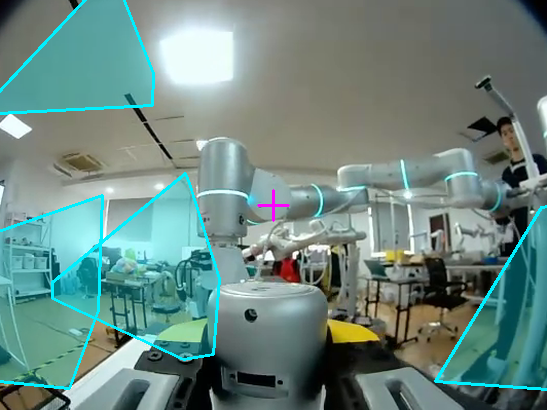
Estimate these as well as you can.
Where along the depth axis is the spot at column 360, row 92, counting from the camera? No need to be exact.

2.0 m.

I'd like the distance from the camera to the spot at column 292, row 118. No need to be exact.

2.6 m.

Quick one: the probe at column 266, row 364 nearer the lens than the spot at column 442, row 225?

Yes.

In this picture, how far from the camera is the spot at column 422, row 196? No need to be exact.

4.3 m.

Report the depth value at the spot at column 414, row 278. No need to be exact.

1.7 m.

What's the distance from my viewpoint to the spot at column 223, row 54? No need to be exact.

1.5 m.

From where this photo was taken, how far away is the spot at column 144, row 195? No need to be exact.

4.6 m.

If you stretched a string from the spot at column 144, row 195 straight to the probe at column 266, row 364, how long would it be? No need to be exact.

5.5 m.

